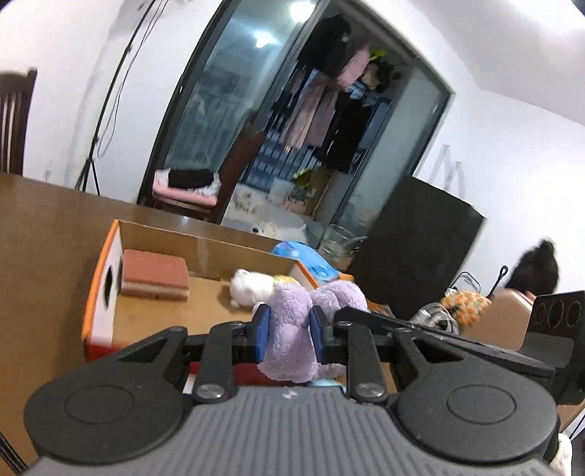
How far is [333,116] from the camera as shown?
3088mm

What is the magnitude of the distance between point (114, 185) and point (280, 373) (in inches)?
74.00

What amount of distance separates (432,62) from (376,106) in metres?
1.176

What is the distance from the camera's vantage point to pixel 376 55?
228.3 cm

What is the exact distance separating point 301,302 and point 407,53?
2786 millimetres

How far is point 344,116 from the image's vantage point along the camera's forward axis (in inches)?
122.66

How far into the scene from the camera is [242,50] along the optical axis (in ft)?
5.064

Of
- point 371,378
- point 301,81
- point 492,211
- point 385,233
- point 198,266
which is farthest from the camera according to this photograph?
point 301,81

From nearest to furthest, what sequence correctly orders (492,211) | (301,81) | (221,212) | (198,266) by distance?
(198,266), (221,212), (492,211), (301,81)

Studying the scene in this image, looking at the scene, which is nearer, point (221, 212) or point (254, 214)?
point (221, 212)

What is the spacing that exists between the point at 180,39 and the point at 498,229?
2.953 meters

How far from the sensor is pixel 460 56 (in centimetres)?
193.0

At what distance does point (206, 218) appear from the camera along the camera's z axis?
1575 millimetres

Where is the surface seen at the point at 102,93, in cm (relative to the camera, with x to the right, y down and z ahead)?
(-117.6, -93.9, 119.7)

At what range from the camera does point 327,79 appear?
8.693 ft

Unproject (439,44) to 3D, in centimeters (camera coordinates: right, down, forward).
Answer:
(141.4, -192.6, 179.8)

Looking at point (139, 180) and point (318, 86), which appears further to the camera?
point (318, 86)

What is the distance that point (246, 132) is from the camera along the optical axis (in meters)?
1.656

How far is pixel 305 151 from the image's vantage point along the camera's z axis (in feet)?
11.742

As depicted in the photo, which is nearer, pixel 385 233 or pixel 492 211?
pixel 385 233

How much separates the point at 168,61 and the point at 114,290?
5.337 ft

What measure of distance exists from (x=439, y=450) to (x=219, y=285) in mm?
431

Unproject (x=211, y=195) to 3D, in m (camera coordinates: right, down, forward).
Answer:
(-0.475, -0.294, 1.547)
